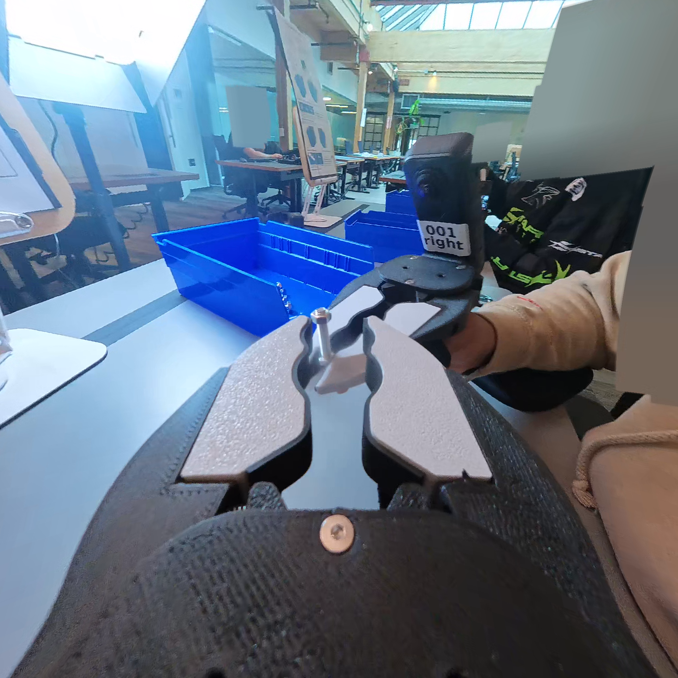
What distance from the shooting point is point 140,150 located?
13.069 feet

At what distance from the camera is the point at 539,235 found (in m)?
0.808

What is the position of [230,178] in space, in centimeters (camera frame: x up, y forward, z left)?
(197.6, 349.5, 133.0)

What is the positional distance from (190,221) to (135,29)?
3.761 metres

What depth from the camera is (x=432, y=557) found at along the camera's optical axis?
0.047 m

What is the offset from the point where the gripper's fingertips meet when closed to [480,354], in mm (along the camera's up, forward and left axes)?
(-23, 112, -128)

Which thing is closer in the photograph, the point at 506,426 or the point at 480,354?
the point at 506,426

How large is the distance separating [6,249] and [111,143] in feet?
12.008

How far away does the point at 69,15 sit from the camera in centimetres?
39.8

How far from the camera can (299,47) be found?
3.097 ft

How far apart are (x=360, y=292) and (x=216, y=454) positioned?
0.547 feet

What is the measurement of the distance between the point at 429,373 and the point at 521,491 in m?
0.040

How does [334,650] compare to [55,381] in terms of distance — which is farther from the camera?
[55,381]

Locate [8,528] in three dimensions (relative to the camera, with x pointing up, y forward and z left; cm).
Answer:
(-13.3, 19.9, 23.1)

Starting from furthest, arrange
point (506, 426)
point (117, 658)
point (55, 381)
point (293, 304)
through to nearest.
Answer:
point (293, 304) > point (55, 381) > point (506, 426) > point (117, 658)

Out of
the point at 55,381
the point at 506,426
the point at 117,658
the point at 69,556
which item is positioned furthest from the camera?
the point at 55,381

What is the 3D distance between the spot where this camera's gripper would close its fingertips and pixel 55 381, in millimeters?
355

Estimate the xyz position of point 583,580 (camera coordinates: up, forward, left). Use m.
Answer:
(-0.041, 0.048, -0.041)

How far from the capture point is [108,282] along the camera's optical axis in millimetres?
526

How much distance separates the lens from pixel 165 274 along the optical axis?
573mm

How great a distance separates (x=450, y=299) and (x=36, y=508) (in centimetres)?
33.5

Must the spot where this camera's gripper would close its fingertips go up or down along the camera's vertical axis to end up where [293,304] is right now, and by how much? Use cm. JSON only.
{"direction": "up", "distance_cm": 5.2}

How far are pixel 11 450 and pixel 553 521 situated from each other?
1.258ft

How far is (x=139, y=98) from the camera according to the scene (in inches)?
20.18

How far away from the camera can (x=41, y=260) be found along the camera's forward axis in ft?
5.372

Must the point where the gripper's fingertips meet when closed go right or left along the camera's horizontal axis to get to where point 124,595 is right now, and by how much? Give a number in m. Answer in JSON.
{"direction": "left", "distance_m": 0.032}

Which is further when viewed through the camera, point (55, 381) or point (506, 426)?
point (55, 381)
